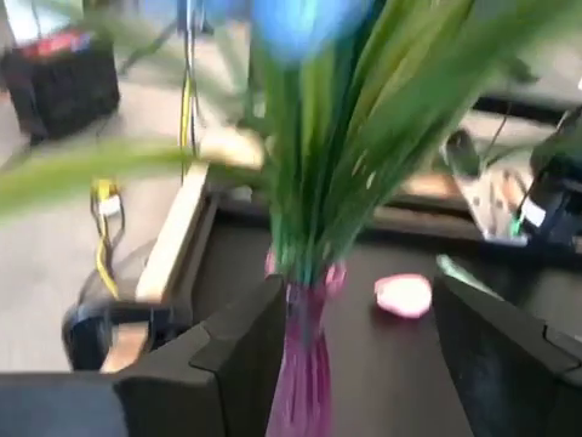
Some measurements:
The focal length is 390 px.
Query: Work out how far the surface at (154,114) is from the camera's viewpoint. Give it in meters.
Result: 2.25
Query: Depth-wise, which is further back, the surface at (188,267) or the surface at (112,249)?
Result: surface at (112,249)
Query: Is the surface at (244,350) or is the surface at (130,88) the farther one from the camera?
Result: surface at (130,88)
